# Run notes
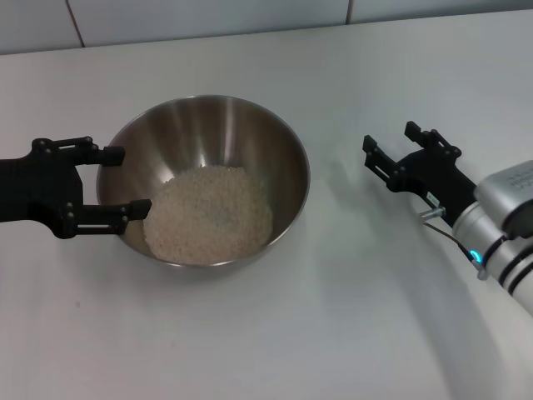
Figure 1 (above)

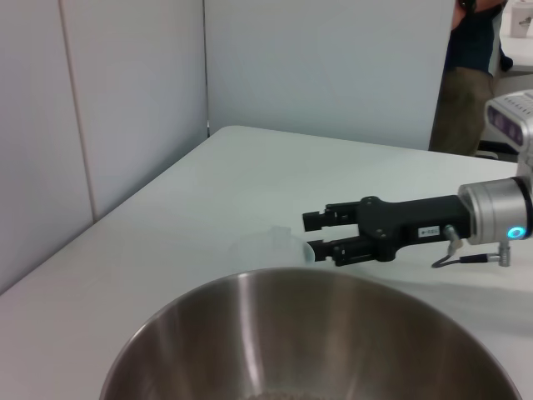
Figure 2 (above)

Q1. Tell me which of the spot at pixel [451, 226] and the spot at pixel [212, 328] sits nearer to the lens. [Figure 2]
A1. The spot at pixel [212, 328].

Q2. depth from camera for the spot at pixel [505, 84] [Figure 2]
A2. Around 152 centimeters.

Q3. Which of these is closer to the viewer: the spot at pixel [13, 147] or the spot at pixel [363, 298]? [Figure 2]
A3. The spot at pixel [363, 298].

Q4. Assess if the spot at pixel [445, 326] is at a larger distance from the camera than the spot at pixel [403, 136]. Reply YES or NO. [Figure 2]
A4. NO.

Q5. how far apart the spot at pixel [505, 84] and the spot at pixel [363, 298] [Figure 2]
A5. Around 140 centimeters.

